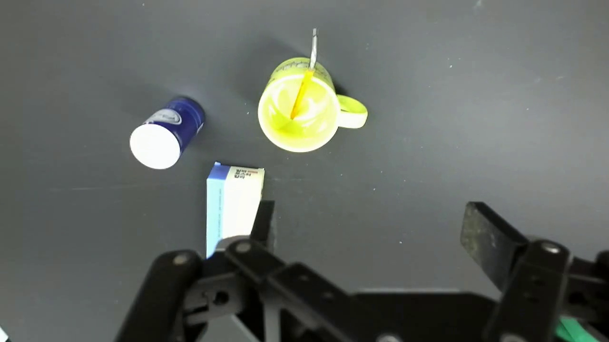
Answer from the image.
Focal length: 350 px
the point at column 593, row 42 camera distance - 42.3 cm
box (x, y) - column 241, row 199
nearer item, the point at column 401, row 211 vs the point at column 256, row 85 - The point at column 256, row 85
